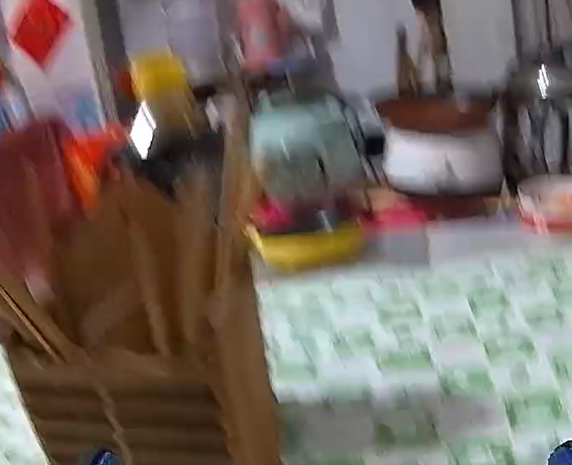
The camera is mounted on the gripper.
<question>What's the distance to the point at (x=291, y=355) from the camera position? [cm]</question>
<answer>Approx. 46.7 cm</answer>
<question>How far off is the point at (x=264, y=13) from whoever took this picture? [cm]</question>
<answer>Approx. 206.0 cm</answer>
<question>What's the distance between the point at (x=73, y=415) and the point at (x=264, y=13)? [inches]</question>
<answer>Approx. 81.3 in</answer>
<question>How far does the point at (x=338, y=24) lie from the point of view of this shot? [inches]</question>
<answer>Approx. 92.3 in</answer>
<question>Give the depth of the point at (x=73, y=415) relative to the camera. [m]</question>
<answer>Approx. 0.270 m</answer>
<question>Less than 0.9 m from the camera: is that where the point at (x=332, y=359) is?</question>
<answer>Yes</answer>
